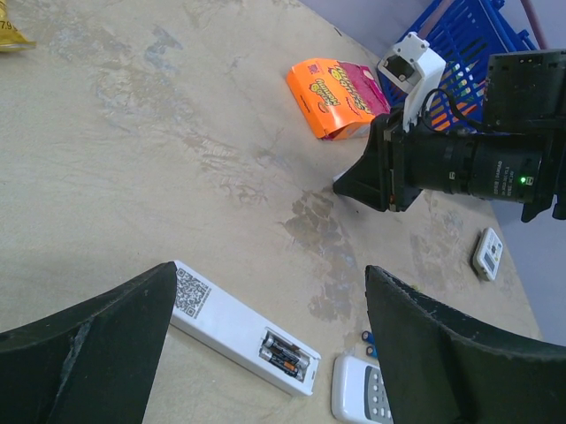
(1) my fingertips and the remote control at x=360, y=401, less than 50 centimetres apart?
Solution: Yes.
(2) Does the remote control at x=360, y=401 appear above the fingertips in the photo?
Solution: No.
